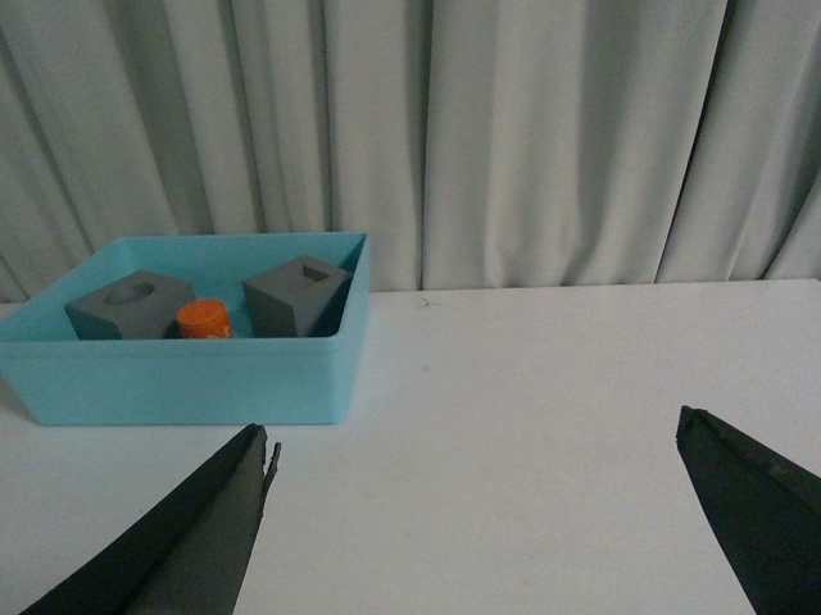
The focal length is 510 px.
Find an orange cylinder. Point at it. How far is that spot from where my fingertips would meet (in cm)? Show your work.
Where the fingertips would meet: at (451, 428), depth ≈ 10.0 cm
Orange cylinder: at (203, 319), depth ≈ 49.2 cm
Ahead = object depth - fingertip depth = 49.2 - 10.0 = 39.2 cm
Right of the fingertips ≈ -20.9 cm
Down from the fingertips ≈ -1.7 cm
Total distance = sqrt(ahead^2 + right^2 + down^2) = sqrt(39.2^2 + (-20.9)^2 + (-1.7)^2) = 44.5 cm
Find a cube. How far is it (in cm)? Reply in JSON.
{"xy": [135, 308], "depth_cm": 51.4}
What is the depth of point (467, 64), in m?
0.527
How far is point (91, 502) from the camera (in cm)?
41.3
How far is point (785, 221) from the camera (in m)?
0.669
